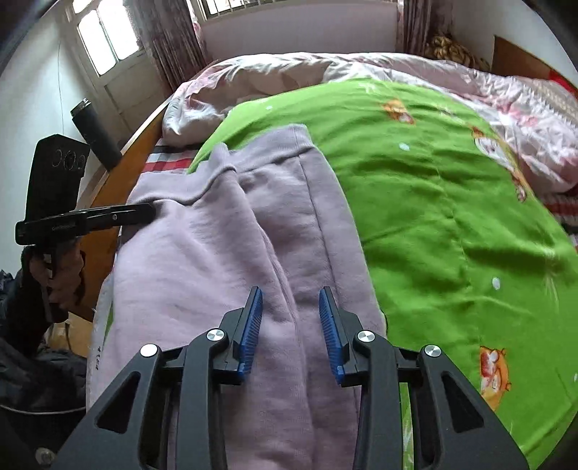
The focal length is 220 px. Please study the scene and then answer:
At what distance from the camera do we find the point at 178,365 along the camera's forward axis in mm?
62

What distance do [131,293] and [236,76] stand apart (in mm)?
635

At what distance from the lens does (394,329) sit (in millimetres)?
118

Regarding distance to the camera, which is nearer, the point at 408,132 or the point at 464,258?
the point at 464,258

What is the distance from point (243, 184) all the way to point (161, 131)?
0.632 metres

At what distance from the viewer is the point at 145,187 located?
18.1cm

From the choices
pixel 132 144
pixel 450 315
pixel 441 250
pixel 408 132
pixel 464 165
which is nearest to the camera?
pixel 450 315

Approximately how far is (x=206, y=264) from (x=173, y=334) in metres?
0.052

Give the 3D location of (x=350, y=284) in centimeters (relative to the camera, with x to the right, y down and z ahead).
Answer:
(3.5, 2.6, 12.5)

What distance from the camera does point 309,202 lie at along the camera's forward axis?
6.21 inches

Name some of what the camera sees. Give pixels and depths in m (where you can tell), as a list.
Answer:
- windows (108, 43)
- green blanket (434, 203): 0.155 m
- lilac pants (224, 231): 0.153 m

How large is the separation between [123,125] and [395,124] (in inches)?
94.07

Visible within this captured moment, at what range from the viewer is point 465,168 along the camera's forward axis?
16.5cm

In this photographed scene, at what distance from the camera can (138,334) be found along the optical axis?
9.4 centimetres

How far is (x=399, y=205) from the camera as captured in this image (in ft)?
0.522

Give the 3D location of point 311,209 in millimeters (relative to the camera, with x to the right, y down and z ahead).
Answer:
(15, -20, 155)

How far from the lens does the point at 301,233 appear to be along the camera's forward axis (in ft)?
0.487

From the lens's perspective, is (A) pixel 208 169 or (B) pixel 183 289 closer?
(B) pixel 183 289
